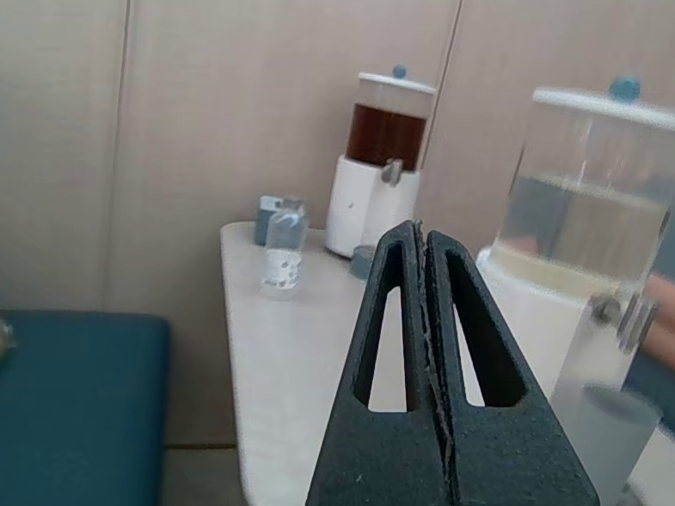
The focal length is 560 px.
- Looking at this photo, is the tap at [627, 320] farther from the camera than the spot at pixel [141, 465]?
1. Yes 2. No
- 2
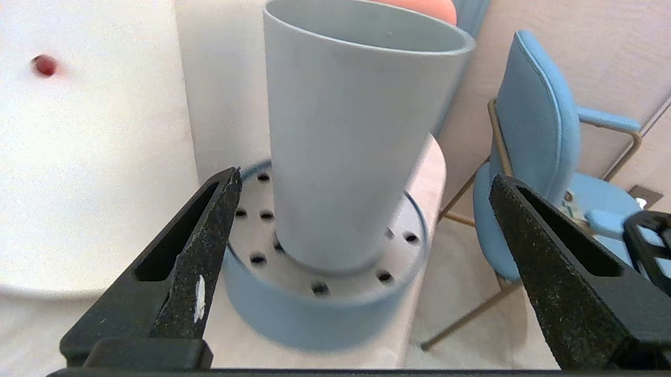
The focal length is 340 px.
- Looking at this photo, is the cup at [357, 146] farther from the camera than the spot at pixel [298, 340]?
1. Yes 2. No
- 2
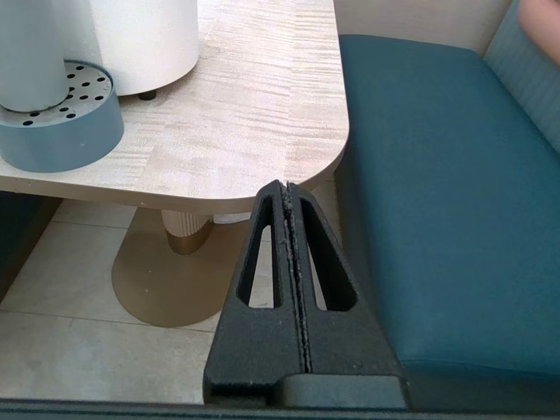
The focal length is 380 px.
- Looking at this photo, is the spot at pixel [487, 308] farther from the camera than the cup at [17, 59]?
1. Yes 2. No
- 1
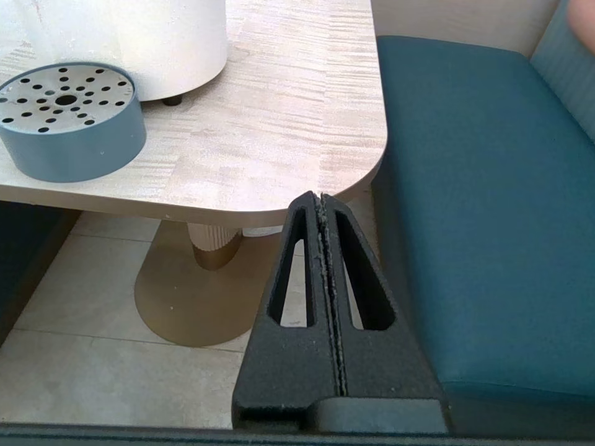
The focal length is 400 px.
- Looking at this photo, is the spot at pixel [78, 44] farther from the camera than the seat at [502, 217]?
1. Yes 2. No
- 2
